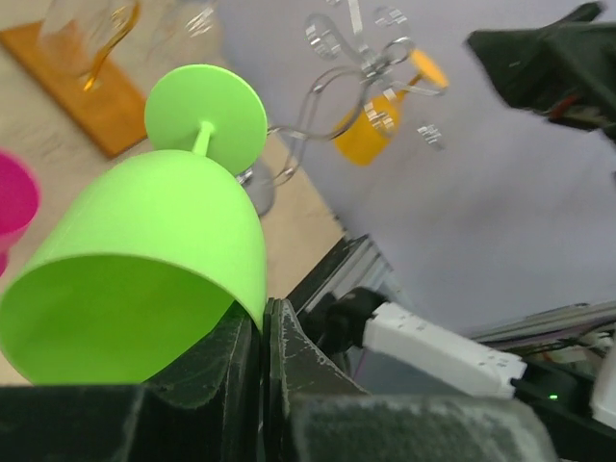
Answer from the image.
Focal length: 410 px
How much farther than point column 441, row 413 is point column 147, row 183 from the camera?
A: 47 mm B: 24 mm C: 94 mm D: 188 mm
Answer: C
hey which is further back, point column 395, row 243 or point column 92, row 131
A: point column 92, row 131 B: point column 395, row 243
Answer: B
Depth reading at point column 535, row 171?
A: 700 mm B: 221 mm C: 393 mm
Answer: A
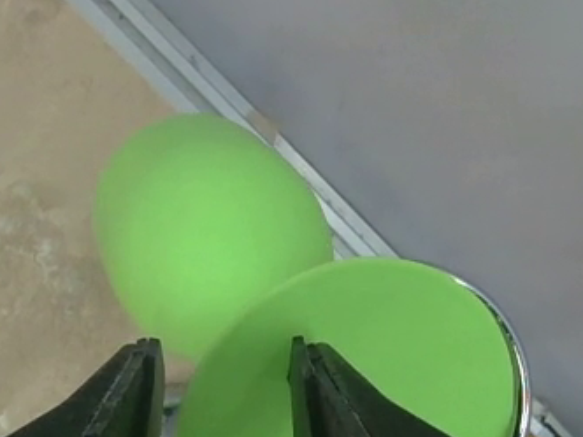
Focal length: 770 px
How much farther than point column 264, row 374 is point column 473, row 178 from the camera?
A: 671 mm B: 257 mm C: 1084 mm D: 415 mm
Answer: B
hey which is further back, point column 520, row 244 or point column 208, row 48
A: point column 520, row 244 B: point column 208, row 48
Answer: B
Depth reading at point column 86, row 357?
A: 2096 mm B: 998 mm C: 475 mm
Answer: C
